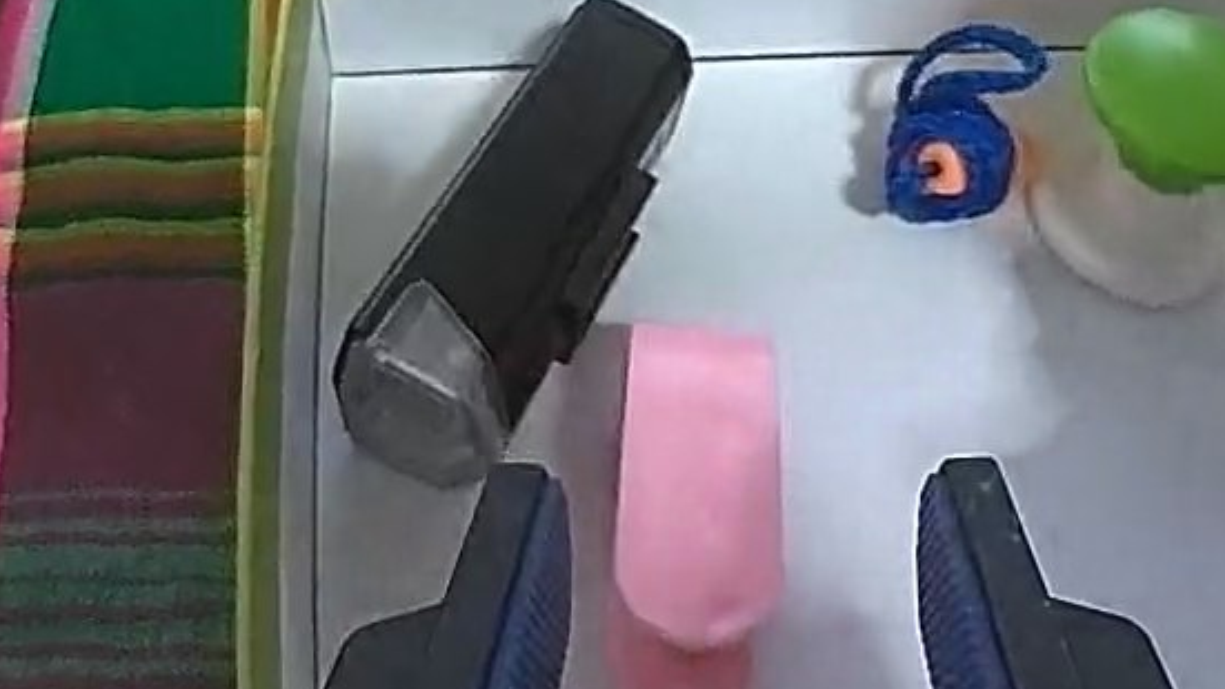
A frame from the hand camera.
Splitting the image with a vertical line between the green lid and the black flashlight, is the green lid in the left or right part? right
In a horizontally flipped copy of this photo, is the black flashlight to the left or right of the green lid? right
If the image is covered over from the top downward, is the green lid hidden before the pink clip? yes
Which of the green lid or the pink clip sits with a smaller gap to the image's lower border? the pink clip
